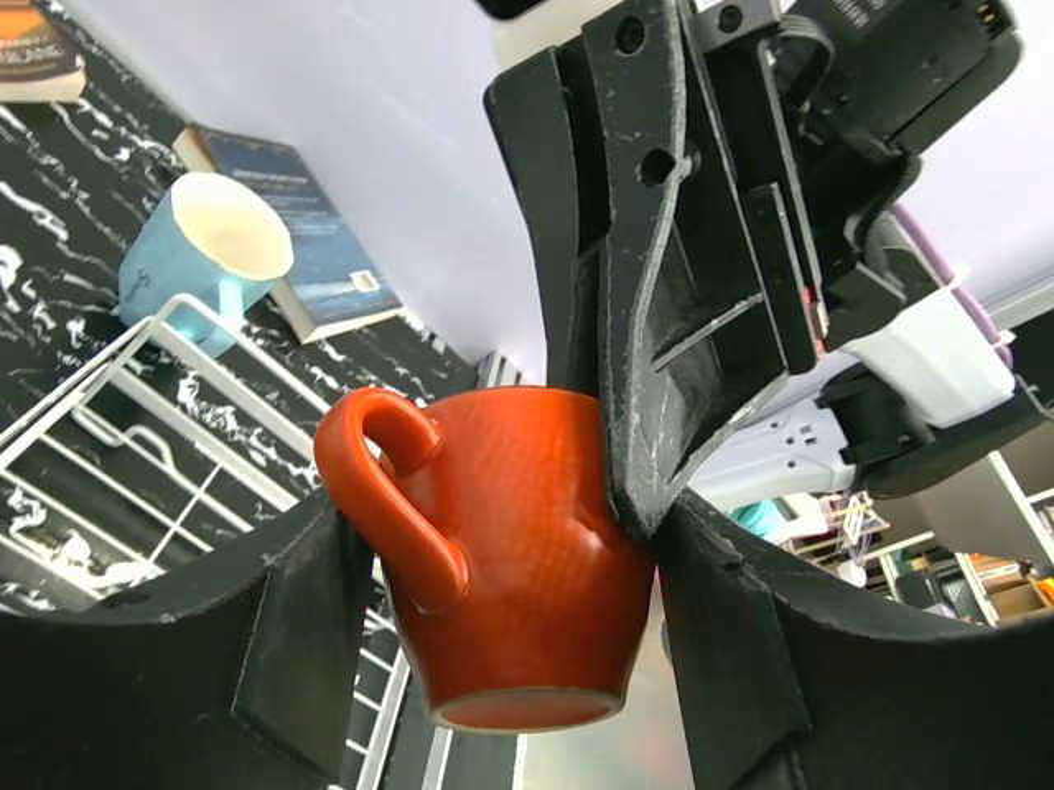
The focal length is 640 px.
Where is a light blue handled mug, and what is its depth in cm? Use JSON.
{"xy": [214, 242], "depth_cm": 40.2}
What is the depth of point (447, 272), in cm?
76.1
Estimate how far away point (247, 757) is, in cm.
7.5
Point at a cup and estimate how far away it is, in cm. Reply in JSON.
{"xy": [521, 588], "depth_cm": 10.8}
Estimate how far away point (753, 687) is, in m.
0.084
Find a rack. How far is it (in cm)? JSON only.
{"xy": [140, 468], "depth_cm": 40.5}
